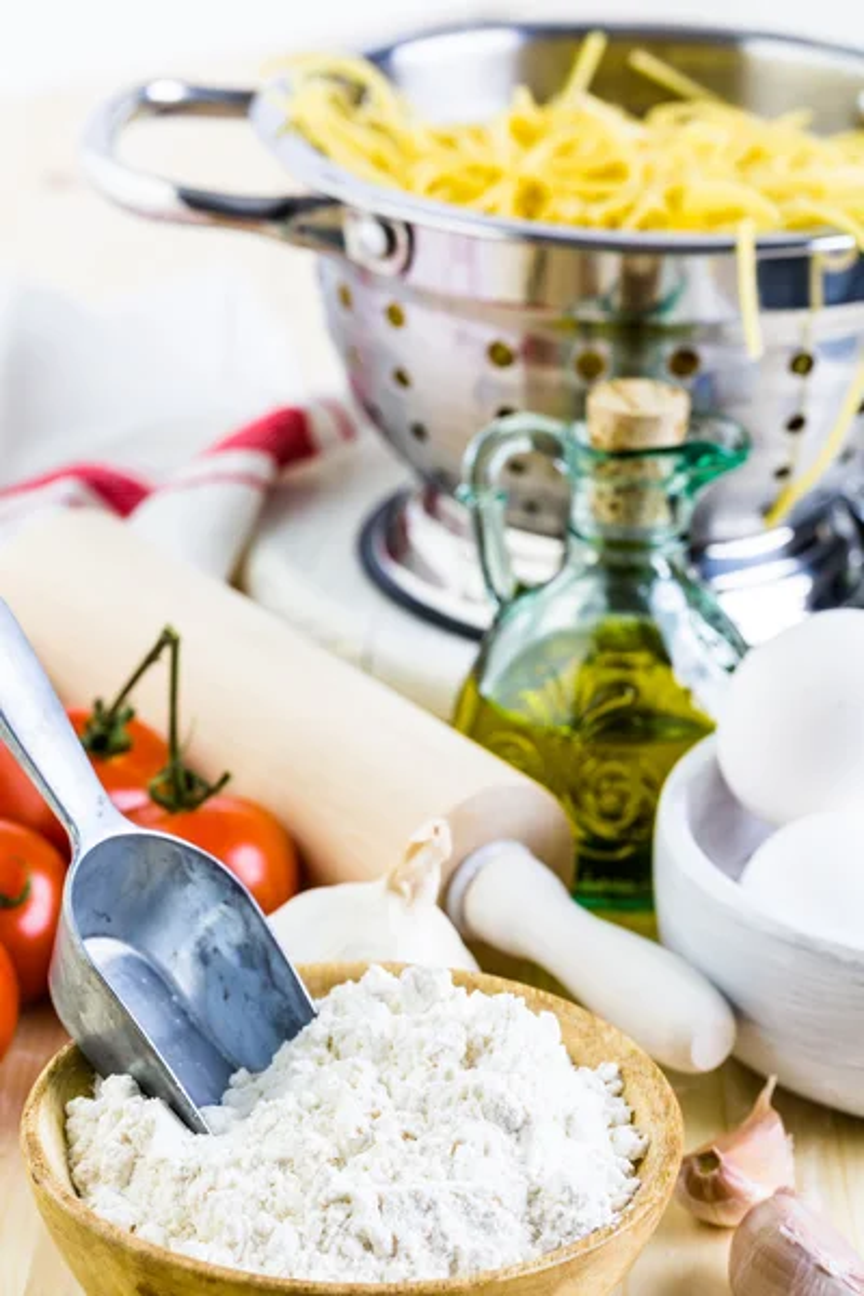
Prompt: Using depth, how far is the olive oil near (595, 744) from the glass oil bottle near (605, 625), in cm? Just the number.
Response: 3.4

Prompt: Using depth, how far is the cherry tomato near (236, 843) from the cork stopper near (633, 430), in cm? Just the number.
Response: 15.9

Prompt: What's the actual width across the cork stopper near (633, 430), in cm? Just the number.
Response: 2.4

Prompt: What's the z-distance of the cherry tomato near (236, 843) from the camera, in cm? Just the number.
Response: 82.8

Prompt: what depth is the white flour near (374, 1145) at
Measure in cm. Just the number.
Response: 66.8

